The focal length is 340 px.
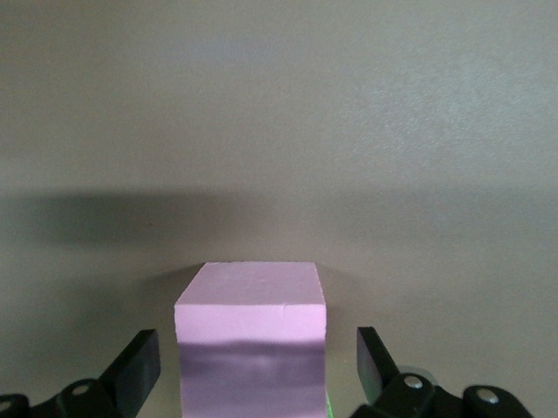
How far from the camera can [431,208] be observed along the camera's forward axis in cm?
19.0

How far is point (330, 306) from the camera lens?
198 mm

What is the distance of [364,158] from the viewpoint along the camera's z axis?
187 millimetres

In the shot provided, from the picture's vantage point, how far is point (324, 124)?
18.4 cm

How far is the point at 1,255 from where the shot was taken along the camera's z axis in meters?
0.20

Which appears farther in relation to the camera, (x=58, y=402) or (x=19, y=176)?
(x=19, y=176)

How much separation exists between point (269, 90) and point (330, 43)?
0.04 m

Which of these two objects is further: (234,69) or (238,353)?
(234,69)

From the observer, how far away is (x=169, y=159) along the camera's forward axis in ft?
0.61

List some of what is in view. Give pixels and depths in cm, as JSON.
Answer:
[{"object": "pink block", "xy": [251, 335], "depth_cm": 13.3}]

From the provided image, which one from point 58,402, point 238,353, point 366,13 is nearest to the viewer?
point 58,402

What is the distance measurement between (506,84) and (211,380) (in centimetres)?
20.9

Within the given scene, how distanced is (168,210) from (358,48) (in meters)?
0.14

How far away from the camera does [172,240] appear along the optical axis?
0.635ft

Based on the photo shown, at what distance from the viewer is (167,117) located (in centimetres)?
18.4

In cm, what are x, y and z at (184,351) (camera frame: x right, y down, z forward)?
(-3.9, 5.7, 13.5)

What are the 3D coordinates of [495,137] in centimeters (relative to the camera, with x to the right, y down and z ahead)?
(11.9, -4.1, 18.5)
